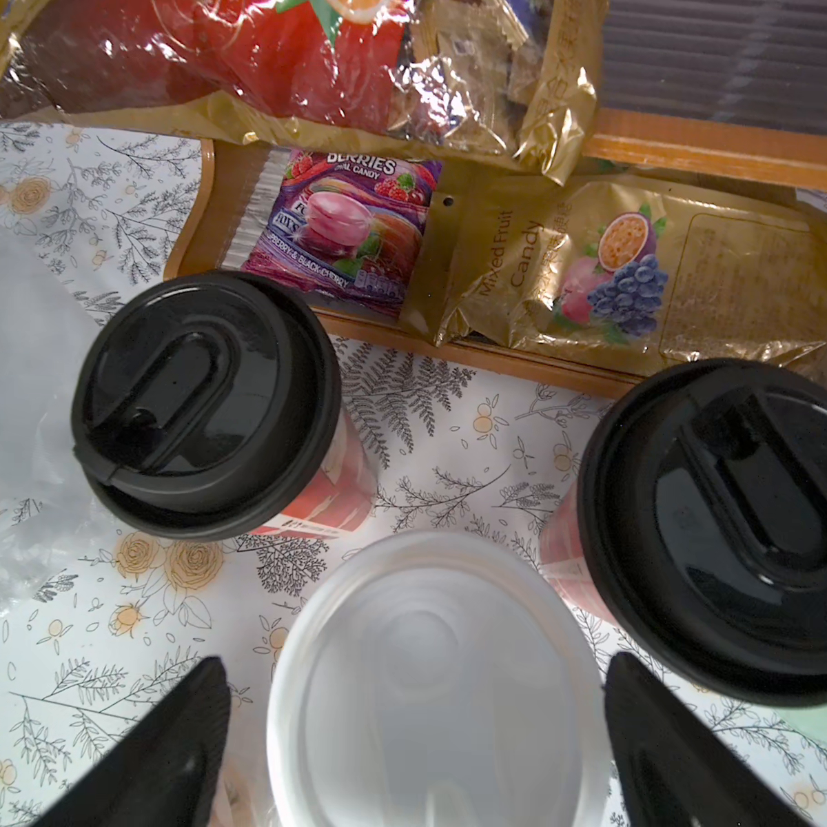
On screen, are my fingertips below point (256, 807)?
No.
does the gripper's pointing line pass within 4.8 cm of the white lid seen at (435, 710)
Yes
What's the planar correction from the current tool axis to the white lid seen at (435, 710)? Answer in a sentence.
Aligning the claw with the white lid seen at (435, 710) in the end effector's frame takes 0.5 cm right and 2.0 cm down.
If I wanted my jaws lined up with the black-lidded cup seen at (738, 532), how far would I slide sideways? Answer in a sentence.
The side-to-side move that centers the gripper on the black-lidded cup seen at (738, 532) is 8.1 cm right.
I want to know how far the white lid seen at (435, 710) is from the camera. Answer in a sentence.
From the lens, the white lid seen at (435, 710) is about 11.1 cm away.
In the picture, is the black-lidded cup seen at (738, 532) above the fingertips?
Yes.
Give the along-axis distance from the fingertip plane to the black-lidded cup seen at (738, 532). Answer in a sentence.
Depth-wise, along the approach, the black-lidded cup seen at (738, 532) lies in front of the fingers by 3.0 cm.
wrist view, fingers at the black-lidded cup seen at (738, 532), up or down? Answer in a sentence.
As shown by the wrist cam, the gripper reaches the black-lidded cup seen at (738, 532) in aim by moving up.
